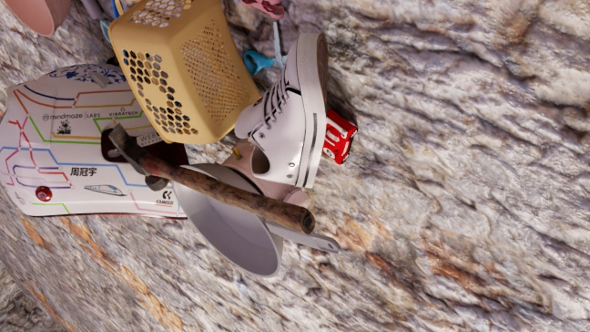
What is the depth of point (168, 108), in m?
1.18
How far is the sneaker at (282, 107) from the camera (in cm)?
93.0
